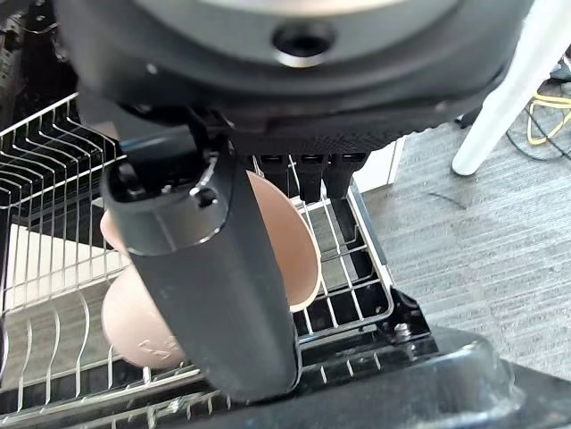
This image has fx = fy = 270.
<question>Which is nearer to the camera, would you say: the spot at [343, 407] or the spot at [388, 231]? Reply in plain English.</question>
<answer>Of the spot at [343, 407] and the spot at [388, 231], the camera is closer to the spot at [343, 407].</answer>
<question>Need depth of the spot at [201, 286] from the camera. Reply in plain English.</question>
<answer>By my estimate, the spot at [201, 286] is 0.062 m from the camera.</answer>
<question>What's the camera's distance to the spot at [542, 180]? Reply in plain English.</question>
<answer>From the viewpoint of this photo, the spot at [542, 180] is 0.630 m away.</answer>
